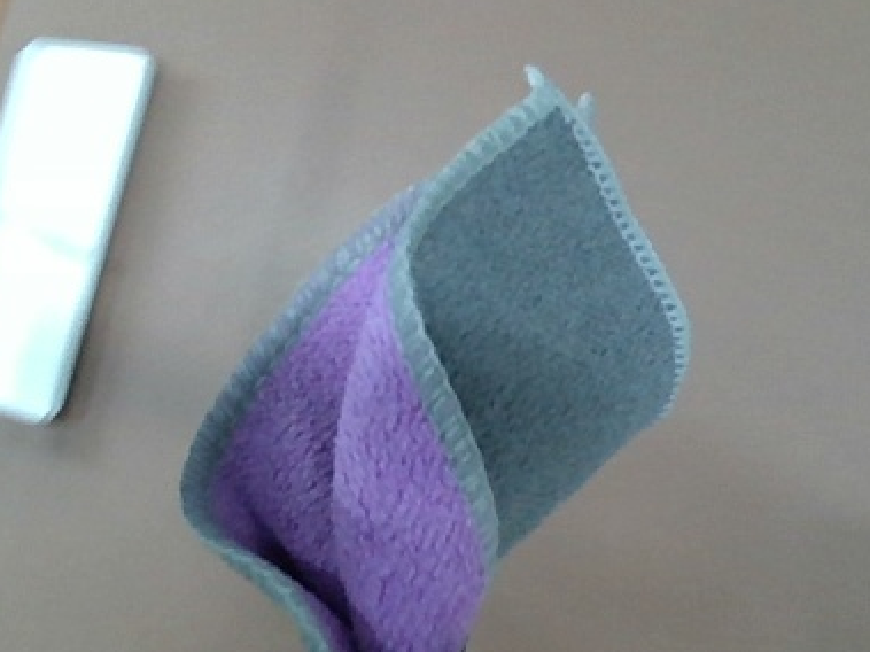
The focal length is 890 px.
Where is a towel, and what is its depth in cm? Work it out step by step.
Position in the image: (490, 338)
Opposite edges: (228, 386), (530, 530)
Size in pixels = √((530 - 228)² + (530 - 386)²) = 335 px
True size ≈ 5.9 cm
Depth = focal length · true size / size in pixels = 890 · 5.9 / 335 = 15.7 cm
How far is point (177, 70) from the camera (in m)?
0.554
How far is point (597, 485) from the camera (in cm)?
43.4
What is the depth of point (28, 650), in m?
0.530
